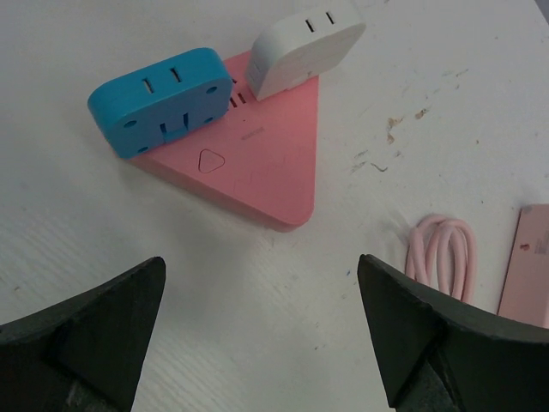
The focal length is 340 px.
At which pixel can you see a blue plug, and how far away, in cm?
(163, 99), 14.0 centimeters
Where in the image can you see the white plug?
(304, 43)
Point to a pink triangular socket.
(257, 163)
